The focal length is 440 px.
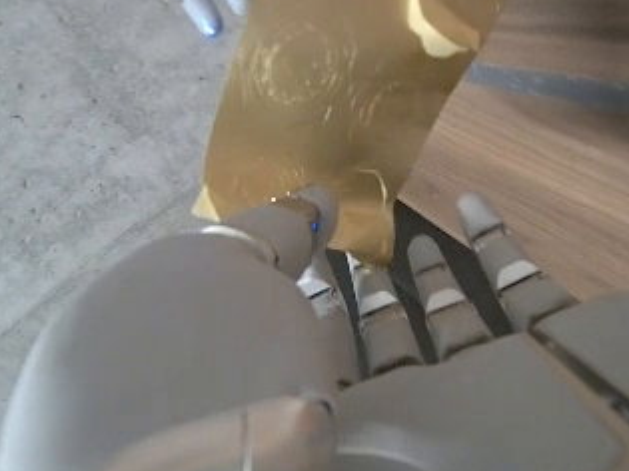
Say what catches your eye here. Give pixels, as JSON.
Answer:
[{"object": "envelope", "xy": [364, 58]}]

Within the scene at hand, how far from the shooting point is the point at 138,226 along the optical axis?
32.10 inches

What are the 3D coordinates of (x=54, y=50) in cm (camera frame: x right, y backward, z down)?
(-37.9, -68.2, -24.7)

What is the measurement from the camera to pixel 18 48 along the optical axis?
667 mm

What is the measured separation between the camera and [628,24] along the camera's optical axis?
21.8 cm

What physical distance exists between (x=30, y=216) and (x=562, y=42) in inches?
30.76

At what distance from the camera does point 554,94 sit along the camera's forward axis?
0.946 ft

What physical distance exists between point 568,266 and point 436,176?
0.189 metres

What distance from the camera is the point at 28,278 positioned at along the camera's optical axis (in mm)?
779

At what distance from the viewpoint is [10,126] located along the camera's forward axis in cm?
69.6

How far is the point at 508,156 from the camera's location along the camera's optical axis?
375 mm

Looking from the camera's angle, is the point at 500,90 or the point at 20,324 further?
the point at 20,324

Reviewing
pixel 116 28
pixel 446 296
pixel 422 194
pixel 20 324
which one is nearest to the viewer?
pixel 446 296

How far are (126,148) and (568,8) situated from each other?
2.257ft

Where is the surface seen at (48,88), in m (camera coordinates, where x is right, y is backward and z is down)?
(-0.397, -0.696, -0.200)

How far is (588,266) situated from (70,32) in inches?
28.69

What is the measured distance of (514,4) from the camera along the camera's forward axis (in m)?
0.278

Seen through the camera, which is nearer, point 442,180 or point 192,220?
point 442,180
